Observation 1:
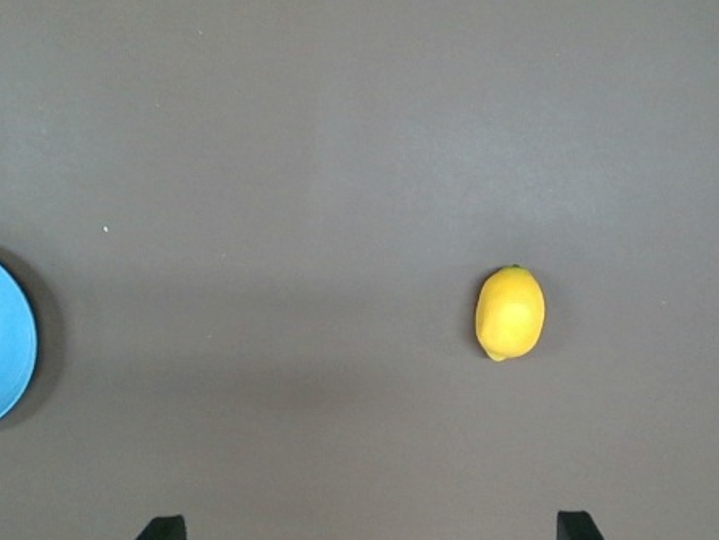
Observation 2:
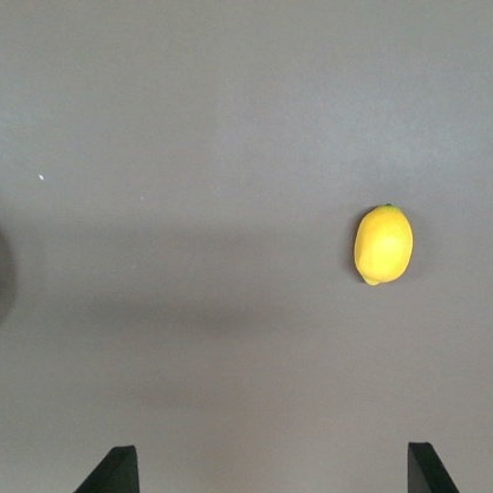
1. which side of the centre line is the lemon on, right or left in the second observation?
right
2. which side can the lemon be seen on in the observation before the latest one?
right
